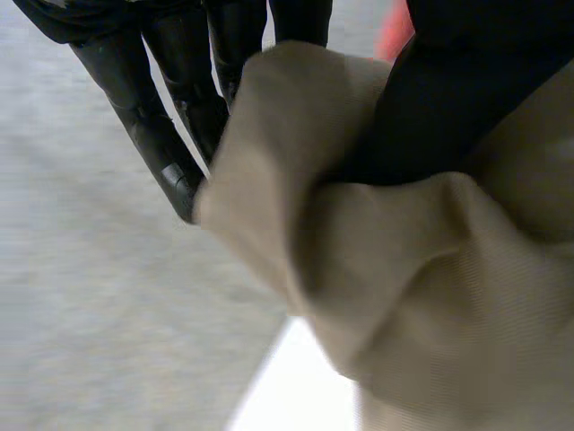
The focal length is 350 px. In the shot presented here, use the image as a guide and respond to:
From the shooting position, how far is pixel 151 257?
61.3cm

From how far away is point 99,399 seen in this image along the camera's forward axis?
0.536 m

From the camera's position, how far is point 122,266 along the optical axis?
0.594 m

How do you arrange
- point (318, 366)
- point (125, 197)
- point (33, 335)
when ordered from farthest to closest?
1. point (125, 197)
2. point (33, 335)
3. point (318, 366)

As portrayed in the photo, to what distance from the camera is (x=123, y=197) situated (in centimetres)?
62.3

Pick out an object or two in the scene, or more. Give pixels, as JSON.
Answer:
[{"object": "tan cloth", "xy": [421, 297]}]

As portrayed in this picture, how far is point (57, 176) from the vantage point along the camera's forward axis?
597mm

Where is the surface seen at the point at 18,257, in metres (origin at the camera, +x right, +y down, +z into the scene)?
(-0.424, 0.061, 0.549)

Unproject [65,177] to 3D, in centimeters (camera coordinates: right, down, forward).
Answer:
(-38.3, -7.1, 60.1)

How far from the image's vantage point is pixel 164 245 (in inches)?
24.61

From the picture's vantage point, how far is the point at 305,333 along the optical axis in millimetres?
533

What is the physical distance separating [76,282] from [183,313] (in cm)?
17.7

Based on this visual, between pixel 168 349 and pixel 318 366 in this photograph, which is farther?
pixel 168 349

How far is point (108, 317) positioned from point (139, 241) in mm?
132

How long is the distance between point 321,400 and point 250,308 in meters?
0.299

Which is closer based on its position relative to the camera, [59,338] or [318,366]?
[318,366]

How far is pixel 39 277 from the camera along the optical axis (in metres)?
0.550

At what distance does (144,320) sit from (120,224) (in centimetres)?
17.0
